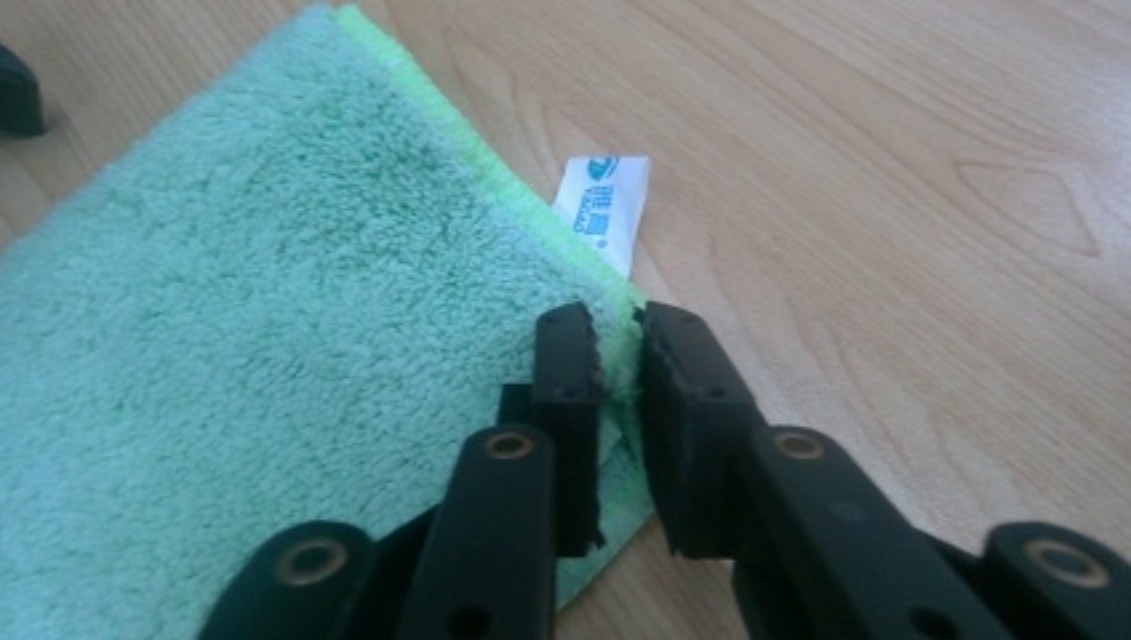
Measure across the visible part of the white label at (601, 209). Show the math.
True span ≈ 1.6 cm
Edges: (556, 201), (640, 217)
Apparent span = sqrt((640 - 556)^2 + (217 - 201)^2) = 86 px
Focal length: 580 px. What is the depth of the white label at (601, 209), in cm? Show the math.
Depth = focal length * true span / apparent span = 580 * 1.6 / 86 = 10.8 cm
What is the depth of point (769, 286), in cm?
11.9
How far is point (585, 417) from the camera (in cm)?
7.3
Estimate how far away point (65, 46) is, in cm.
16.7
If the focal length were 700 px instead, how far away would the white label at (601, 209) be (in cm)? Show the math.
Depth = focal length * true span / apparent span = 700 * 1.6 / 86 = 13.0 cm
